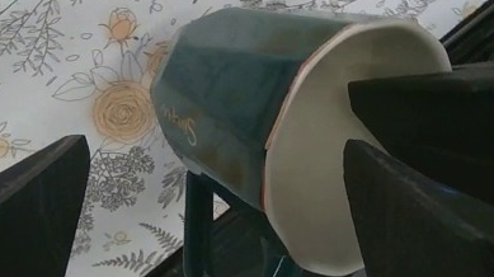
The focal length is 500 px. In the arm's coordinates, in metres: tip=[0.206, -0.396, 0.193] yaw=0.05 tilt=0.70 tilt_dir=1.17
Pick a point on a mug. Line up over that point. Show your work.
Mug: at (258, 120)
Spot straight below the gripper: (173, 106)
Offset right in the image ~ 0.012 m
Offset up in the image ~ 0.010 m (as if seen from straight overhead; perspective puts the point's pixel below the landing spot)
Image right, in the arm's axes = (cos(yaw), sin(yaw)) = (cos(0.05), sin(0.05)) = (0.999, 0.050)
Image up, in the arm's axes = (-sin(yaw), cos(yaw)) = (-0.050, 0.999)
Move = offset right * image right + offset up * image up = 0.012 * (0.999, 0.050) + 0.010 * (-0.050, 0.999) = (0.011, 0.011) m
Target = tip + move = (0.206, -0.396) + (0.011, 0.011) = (0.217, -0.385) m
Length of the move = sqrt(0.011**2 + 0.011**2) = 0.016 m
Lined up before the move (within 0.02 m)? 0.016 < 0.02, so yes
